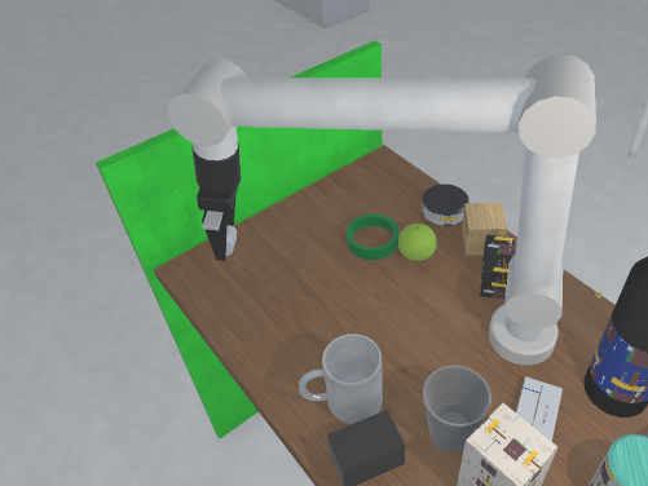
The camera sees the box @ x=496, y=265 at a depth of 37 inches.
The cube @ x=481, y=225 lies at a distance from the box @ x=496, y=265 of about 4 inches.
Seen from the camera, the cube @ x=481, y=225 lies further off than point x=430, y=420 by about 9 inches.
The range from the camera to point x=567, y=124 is 23 inches.
